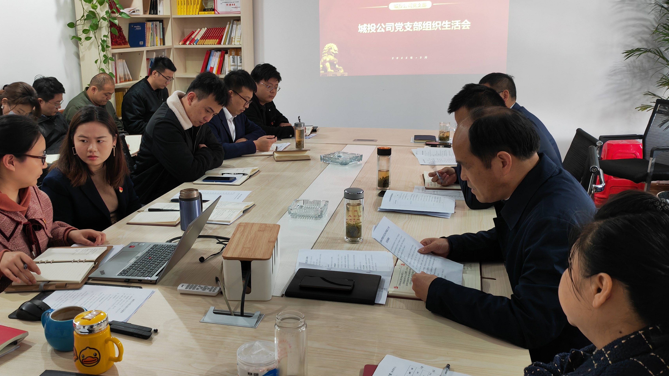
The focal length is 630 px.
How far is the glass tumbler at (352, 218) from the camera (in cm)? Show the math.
Edges: (353, 187), (353, 242)
Actual size ≈ 19.9 cm
Size in the image = 242 − 187 = 55 px
Depth = focal length × actual size / size in the image = 630 × 19.9 / 55 = 227.9 cm
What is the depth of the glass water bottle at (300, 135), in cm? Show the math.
Edges: (298, 121), (300, 149)
Actual size ≈ 18.6 cm
Size in the image = √((300 − 298)² + (149 − 121)²) = 28 px
Depth = focal length × actual size / size in the image = 630 × 18.6 / 28 = 418.5 cm
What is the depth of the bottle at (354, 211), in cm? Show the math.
Edges: (353, 187), (353, 242)
Actual size ≈ 19.9 cm
Size in the image = 242 − 187 = 55 px
Depth = focal length × actual size / size in the image = 630 × 19.9 / 55 = 227.9 cm
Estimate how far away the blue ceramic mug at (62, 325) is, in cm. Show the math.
Edges: (62, 307), (62, 351)
Actual size ≈ 11.0 cm
Size in the image = 351 − 307 = 44 px
Depth = focal length × actual size / size in the image = 630 × 11.0 / 44 = 157.5 cm
